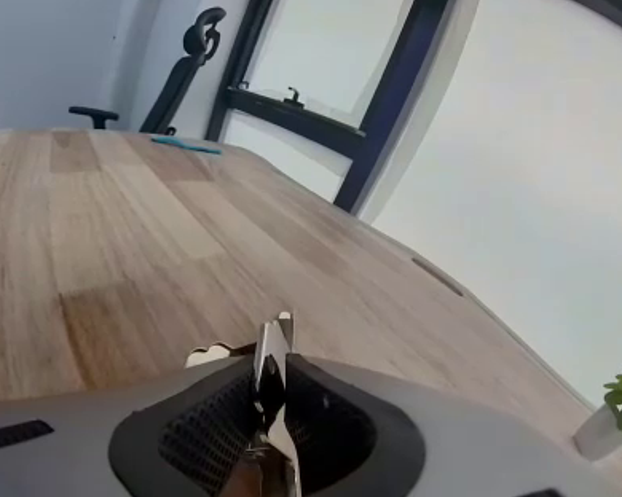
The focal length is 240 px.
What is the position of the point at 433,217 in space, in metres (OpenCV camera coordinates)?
(0.416, -0.102, 0.790)

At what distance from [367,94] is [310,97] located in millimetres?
262

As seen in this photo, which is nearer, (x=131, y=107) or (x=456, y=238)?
(x=456, y=238)

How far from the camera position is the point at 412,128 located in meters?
0.763

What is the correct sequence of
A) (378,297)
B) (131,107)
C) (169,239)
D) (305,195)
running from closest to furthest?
(169,239), (378,297), (305,195), (131,107)

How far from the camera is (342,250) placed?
363 mm

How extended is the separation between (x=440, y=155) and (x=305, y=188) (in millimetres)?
495

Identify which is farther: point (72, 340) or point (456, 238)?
point (456, 238)

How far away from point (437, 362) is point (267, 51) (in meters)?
1.375

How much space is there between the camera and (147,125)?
0.676 meters

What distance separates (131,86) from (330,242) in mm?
1839

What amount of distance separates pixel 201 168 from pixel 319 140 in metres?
0.595

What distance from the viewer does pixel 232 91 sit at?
42.55 inches

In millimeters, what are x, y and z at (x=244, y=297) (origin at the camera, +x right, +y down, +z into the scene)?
(-55, 42, 196)

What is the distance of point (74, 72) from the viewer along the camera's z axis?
2.736 feet

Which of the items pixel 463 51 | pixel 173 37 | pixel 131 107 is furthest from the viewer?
pixel 131 107

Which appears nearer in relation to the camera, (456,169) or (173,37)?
(456,169)

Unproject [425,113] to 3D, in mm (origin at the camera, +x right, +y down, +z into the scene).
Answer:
(398, -447, 728)

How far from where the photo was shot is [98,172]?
0.245m

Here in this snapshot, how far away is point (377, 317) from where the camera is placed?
0.255 metres

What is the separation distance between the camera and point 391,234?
888mm

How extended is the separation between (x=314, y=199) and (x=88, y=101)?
1.737m

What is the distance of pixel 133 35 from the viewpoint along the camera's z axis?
3.128ft
